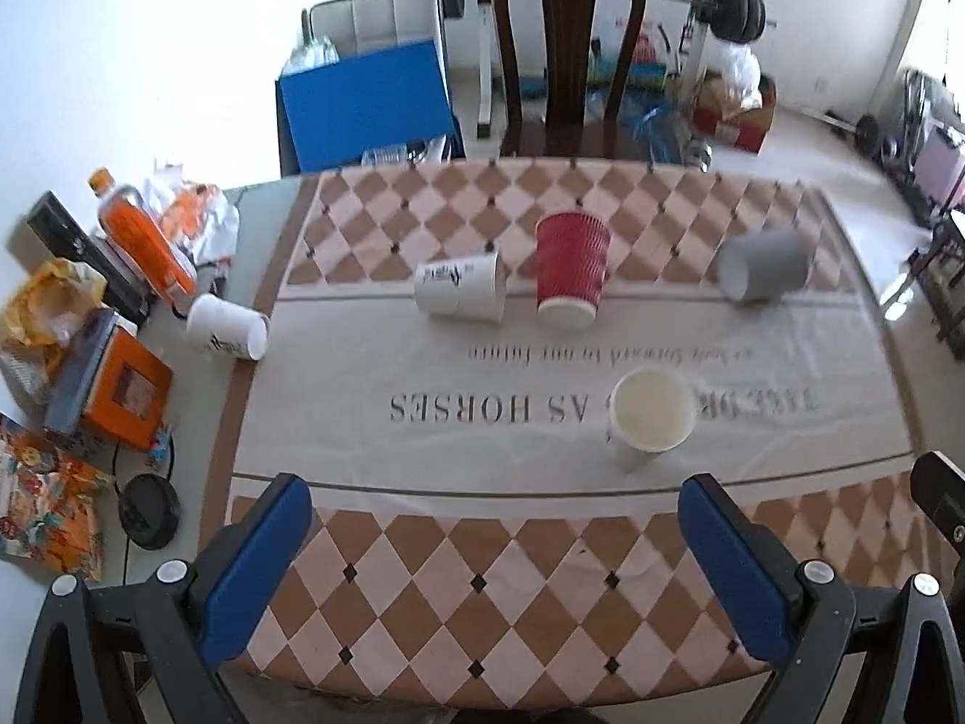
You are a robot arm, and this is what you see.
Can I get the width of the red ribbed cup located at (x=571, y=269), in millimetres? Approximately 77 mm.
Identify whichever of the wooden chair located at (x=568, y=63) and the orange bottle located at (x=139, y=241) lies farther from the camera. The wooden chair.
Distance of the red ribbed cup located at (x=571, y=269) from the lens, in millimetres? Approximately 451 mm.
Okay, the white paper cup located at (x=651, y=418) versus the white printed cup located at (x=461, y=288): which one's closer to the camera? The white paper cup.
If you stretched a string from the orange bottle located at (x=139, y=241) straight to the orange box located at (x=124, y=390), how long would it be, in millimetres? Approximately 190 mm.
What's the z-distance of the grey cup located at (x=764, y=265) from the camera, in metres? Approximately 0.446 m.
